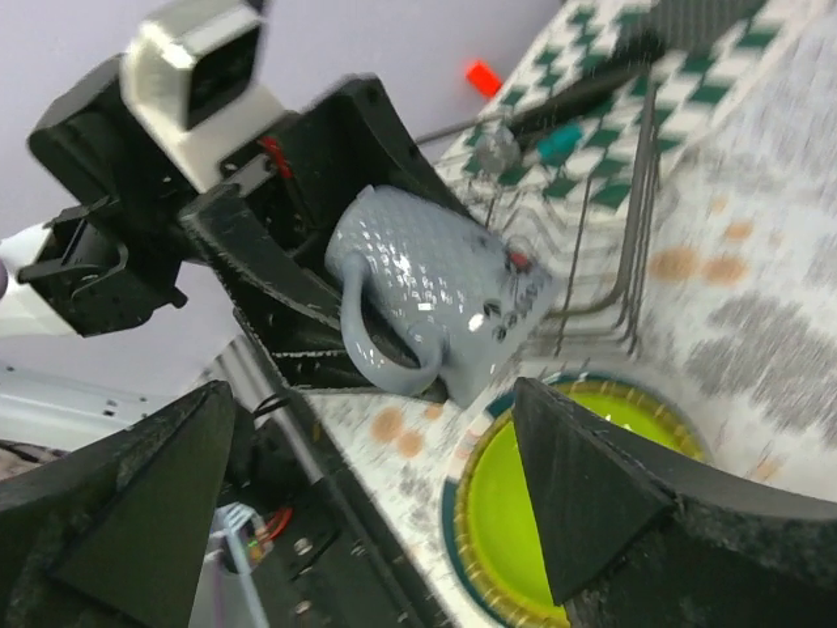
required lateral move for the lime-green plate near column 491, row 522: right
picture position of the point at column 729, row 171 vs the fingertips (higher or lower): higher
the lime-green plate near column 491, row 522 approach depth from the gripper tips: 71 mm
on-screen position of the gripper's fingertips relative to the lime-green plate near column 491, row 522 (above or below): above
